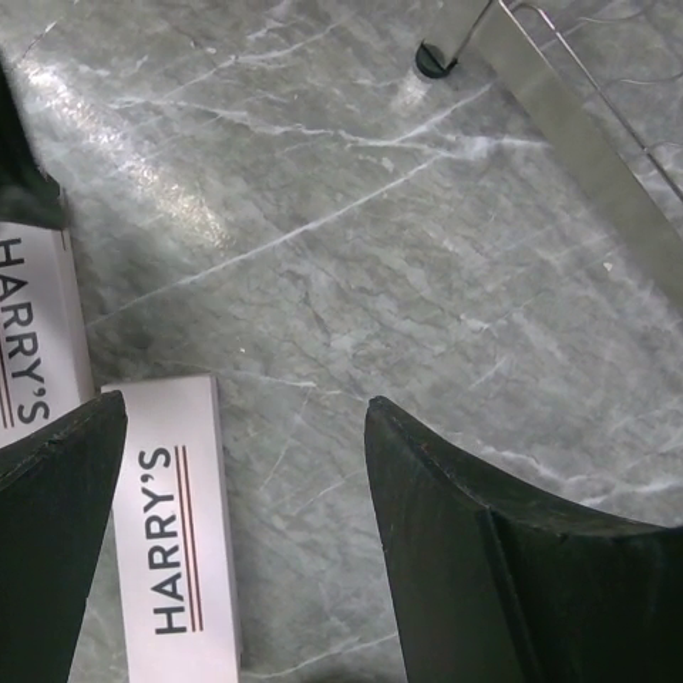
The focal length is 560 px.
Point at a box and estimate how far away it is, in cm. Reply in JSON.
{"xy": [172, 534], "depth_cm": 28.6}
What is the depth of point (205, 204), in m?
0.323
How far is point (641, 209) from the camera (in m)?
0.252
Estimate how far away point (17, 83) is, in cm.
32.3
